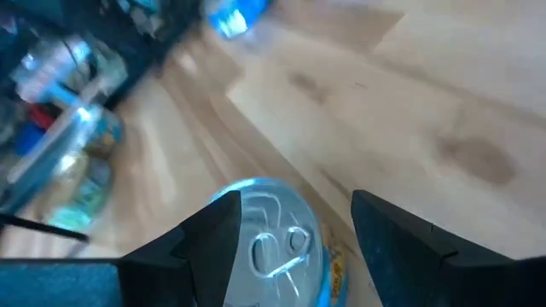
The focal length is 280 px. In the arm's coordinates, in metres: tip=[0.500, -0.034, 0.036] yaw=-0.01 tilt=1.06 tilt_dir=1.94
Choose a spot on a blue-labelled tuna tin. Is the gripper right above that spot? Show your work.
Blue-labelled tuna tin: pixel (288, 273)
Spot straight below the gripper: (323, 220)
Error right in the picture ≈ -0.021 m
Error up in the picture ≈ -0.020 m
Picture right, in the arm's axes = (cos(yaw), sin(yaw)) = (cos(-0.01), sin(-0.01)) = (1.000, -0.010)
Picture up, in the arm's axes = (-sin(yaw), cos(yaw)) = (0.010, 1.000)
Move = error right × picture right + error up × picture up = -0.021 × (1.000, -0.010) + (-0.020) × (0.010, 1.000) = (-0.021, -0.020) m
New position = tip + move = (0.500, -0.034) + (-0.021, -0.020) = (0.479, -0.054) m
Length of the move = √((-0.021)² + (-0.020)²) = 0.029 m
Lined up (within 0.02 m)? 0.029 ≥ 0.02, so no
